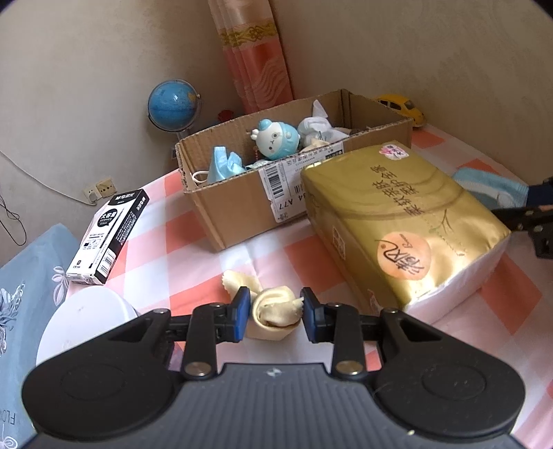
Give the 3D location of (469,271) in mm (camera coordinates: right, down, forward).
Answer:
(105, 21, 107)

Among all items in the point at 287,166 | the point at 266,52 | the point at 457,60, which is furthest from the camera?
the point at 266,52

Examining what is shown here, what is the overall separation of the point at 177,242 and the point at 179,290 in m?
0.065

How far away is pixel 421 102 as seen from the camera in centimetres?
32.8

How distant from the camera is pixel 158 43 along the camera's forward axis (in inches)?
31.00

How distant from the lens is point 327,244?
0.638 feet

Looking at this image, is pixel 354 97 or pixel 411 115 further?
pixel 411 115

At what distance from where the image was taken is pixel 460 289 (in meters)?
0.117

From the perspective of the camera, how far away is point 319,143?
0.842 feet

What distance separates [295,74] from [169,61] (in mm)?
592

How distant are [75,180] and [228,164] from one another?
1.202 meters

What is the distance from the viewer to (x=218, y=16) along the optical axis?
58.4cm

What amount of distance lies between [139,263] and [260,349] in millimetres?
172

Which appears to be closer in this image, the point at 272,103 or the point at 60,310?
the point at 60,310

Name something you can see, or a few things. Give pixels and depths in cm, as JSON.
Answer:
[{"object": "blue plush toy", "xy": [276, 137], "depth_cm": 27.2}, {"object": "black-and-white carton", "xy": [108, 234], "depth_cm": 27.5}, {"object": "white round lid", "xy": [83, 321], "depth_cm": 12.1}, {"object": "open cardboard box", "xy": [242, 204], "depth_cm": 20.3}, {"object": "rolled cream cloth", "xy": [272, 316], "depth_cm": 13.5}, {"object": "big gold tissue pack", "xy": [401, 221], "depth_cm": 13.2}]

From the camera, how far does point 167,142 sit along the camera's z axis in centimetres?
107.9

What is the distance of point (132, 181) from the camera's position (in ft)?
3.660

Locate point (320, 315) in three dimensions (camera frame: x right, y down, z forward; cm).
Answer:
(2.0, 3.6, 10.6)
